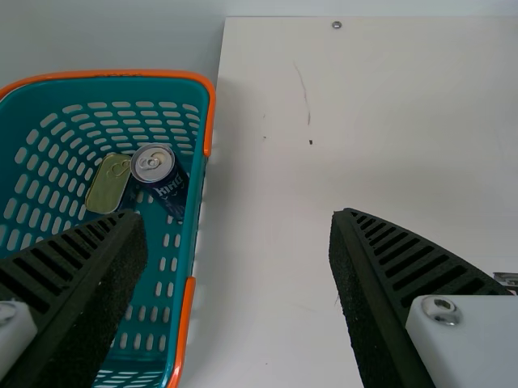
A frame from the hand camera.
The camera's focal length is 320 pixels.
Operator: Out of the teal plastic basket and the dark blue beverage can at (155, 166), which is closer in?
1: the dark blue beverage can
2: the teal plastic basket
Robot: 1
